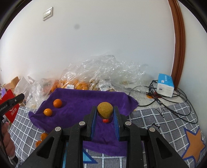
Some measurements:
24 centimeters: is the purple towel at (82, 102) farther than that from the camera?
=> Yes.
What's the front-to-back distance from pixel (148, 135) to pixel (116, 152), relative to the camera?
=> 7.9 centimeters.
Could you check if pixel (167, 48) is closer to the camera than 14 centimeters?
=> No.
Is the separation between pixel (71, 88) and the camera under 80 centimeters?
=> Yes.
depth of pixel (77, 51)
=> 38.7 centimeters.
Report the depth value at pixel (70, 34).
=> 33.4 centimeters.
Say the depth of pixel (92, 49).
=> 38.2 centimeters.
